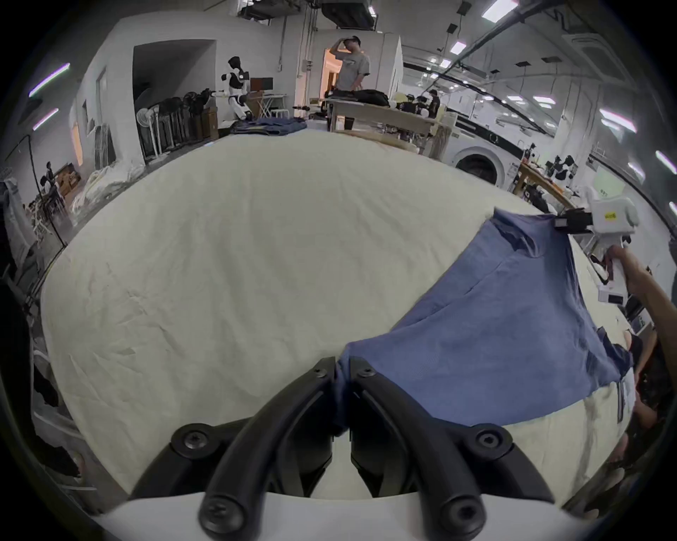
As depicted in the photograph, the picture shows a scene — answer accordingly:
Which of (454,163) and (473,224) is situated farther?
(454,163)

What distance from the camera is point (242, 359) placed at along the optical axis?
5.63 inches

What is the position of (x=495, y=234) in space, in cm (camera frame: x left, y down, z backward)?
(-31.6, -7.3, -32.1)

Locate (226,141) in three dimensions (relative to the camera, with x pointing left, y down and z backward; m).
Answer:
(0.416, -0.482, -0.565)

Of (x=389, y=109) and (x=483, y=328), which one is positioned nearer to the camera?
(x=483, y=328)

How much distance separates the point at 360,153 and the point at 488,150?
112.0 centimetres

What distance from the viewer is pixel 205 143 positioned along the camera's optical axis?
2.712m

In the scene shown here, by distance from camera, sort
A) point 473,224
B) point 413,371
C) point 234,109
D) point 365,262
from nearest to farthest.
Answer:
point 413,371
point 365,262
point 473,224
point 234,109

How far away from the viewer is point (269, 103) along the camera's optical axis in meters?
3.121

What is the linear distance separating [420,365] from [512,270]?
0.231 m

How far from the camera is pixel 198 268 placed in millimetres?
193

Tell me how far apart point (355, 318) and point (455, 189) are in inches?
20.79

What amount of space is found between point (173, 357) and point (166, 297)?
7.1 cm

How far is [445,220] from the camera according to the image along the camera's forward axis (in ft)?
1.097

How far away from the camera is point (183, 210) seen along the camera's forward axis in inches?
10.32

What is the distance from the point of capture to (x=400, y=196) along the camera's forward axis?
369mm

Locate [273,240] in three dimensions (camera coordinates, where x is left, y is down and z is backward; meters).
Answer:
(0.081, -0.037, -0.237)

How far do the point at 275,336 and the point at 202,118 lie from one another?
4.882m

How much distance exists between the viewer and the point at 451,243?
28.7 centimetres

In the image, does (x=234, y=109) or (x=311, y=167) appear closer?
(x=311, y=167)

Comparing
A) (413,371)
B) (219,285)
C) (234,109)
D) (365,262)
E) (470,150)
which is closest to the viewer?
(413,371)

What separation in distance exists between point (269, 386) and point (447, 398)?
0.147 metres

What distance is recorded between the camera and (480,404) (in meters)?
0.126
